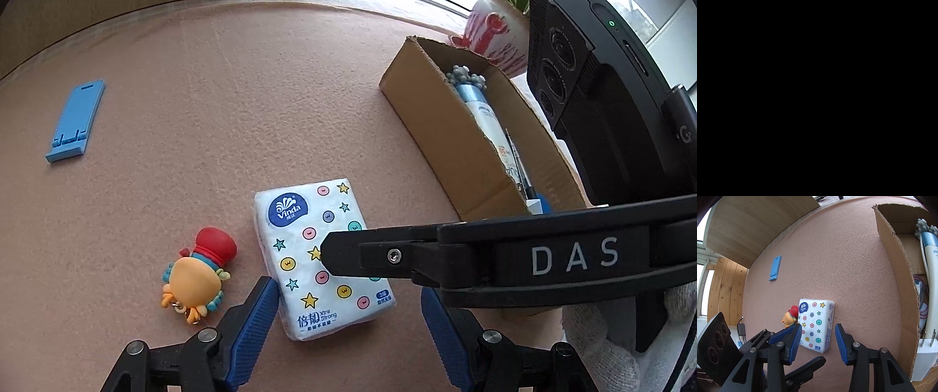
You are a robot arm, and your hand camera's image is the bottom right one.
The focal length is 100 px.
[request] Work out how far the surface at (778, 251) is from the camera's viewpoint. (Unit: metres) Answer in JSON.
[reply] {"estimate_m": 0.284}
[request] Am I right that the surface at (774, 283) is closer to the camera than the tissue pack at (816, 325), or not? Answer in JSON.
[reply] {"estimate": false}
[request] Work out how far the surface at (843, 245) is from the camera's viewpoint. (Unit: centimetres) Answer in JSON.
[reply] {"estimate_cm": 15.3}
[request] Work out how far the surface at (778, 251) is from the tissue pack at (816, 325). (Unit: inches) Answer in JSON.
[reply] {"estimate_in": 11.1}
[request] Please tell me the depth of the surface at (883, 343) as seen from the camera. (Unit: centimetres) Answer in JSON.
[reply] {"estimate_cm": 9.3}
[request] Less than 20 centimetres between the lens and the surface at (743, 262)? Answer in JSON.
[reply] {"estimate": false}
